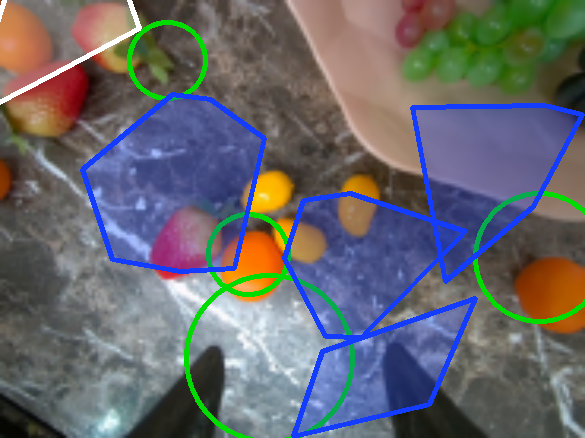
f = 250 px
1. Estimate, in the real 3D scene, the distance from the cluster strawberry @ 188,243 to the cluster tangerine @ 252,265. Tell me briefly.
Roughly 4.4 centimeters in a straight line.
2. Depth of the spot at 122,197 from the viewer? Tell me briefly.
20.3 centimeters or so.
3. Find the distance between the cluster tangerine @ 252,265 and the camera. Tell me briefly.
About 16.1 centimeters.
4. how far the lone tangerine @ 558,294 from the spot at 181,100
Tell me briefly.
I'd say 28.6 centimeters.
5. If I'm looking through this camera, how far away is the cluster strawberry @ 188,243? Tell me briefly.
About 16.4 centimeters.
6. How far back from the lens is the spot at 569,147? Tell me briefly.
Looks like 12.9 centimeters.
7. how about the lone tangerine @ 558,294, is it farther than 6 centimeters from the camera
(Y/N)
Y
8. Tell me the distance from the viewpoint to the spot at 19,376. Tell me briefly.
The spot at 19,376 sits about 21.9 centimeters away.
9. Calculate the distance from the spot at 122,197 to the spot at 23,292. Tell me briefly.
11.5 centimeters or so.
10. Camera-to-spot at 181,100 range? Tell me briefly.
It's roughly 19.5 centimeters from the lens.
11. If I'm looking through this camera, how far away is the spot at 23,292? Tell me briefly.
Its depth is about 21.6 centimeters.
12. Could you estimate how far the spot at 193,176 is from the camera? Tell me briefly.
I'd estimate 19.6 centimeters.
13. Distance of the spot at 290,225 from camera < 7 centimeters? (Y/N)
N
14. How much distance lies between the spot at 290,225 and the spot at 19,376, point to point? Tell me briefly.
About 26.1 centimeters, straight-line.
